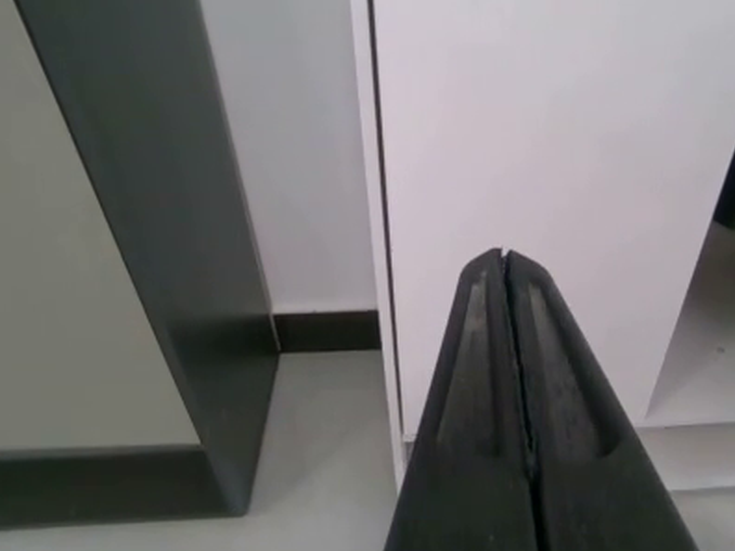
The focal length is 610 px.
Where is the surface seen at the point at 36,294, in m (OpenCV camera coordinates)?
(-0.252, 0.015, 0.506)

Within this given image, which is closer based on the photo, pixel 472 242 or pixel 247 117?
pixel 472 242

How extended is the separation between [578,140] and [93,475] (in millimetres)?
596

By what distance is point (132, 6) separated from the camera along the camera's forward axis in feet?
1.615

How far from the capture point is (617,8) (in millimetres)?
346

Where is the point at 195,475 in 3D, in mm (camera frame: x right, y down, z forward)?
(-179, 213, 665)

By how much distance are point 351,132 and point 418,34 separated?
351 millimetres

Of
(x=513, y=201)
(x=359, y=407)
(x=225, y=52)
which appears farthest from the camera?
(x=359, y=407)

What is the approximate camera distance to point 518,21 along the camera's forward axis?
0.354 meters

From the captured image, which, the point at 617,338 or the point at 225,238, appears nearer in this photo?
the point at 617,338

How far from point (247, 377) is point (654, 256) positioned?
0.496 meters

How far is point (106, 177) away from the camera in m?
0.443

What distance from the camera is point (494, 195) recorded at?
0.427 metres

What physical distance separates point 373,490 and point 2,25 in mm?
577

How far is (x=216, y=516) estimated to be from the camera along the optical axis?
0.720 metres

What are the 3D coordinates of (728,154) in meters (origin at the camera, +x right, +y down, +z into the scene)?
(0.255, -0.086, 0.401)

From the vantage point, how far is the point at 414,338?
0.515 metres

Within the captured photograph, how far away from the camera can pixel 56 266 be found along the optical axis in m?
0.486

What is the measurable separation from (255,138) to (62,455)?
0.385 m

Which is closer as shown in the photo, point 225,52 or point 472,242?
point 472,242

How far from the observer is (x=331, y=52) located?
0.658 m

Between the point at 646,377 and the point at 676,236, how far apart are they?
0.166m

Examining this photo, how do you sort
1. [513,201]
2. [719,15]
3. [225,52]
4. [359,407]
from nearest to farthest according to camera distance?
[719,15]
[513,201]
[225,52]
[359,407]
